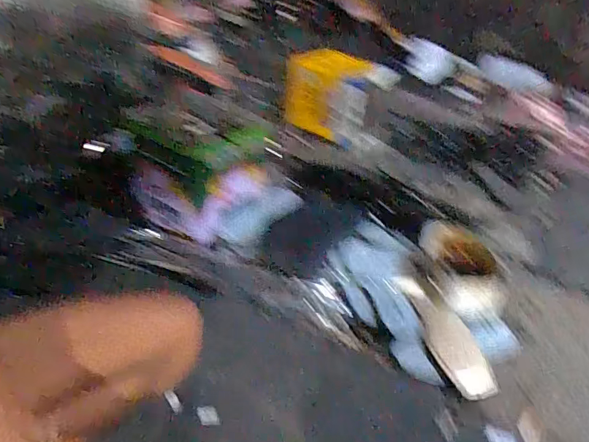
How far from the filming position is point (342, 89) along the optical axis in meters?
1.320

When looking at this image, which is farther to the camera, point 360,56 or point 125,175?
point 360,56

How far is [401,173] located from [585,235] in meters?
0.570

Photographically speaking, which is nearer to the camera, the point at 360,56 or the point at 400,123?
the point at 360,56

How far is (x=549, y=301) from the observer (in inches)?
36.64

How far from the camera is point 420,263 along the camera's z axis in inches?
36.18

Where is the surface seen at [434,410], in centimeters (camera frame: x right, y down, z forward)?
(21.8, 29.3, 67.4)

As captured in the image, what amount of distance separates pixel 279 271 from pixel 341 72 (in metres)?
0.671

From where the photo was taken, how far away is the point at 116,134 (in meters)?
0.879

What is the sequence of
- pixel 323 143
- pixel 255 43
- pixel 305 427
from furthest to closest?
pixel 323 143, pixel 255 43, pixel 305 427

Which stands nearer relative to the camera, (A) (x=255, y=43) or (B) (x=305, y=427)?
(B) (x=305, y=427)

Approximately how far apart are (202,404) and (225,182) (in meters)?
0.470

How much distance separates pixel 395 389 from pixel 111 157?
703 millimetres

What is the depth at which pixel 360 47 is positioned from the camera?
4.306ft

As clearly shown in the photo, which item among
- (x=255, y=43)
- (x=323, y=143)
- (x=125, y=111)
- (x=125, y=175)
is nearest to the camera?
(x=125, y=111)

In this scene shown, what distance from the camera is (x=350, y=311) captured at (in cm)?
82.4

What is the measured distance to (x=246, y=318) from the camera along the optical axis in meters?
0.787

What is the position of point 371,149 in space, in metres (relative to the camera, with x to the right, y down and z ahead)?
(0.258, -0.238, 1.457)

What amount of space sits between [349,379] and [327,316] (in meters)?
0.123

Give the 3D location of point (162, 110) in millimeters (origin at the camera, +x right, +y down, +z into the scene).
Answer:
(-246, -206, 823)

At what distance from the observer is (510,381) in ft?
2.418

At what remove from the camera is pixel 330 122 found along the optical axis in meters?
1.422

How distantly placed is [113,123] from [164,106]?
11.3 centimetres
